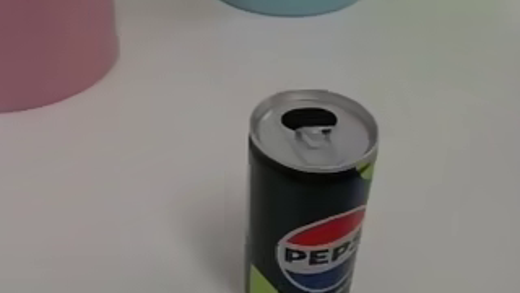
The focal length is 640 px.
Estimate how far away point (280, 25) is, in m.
0.540
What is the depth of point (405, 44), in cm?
52.9
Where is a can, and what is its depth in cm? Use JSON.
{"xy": [309, 170], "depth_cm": 23.7}
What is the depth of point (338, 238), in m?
0.263
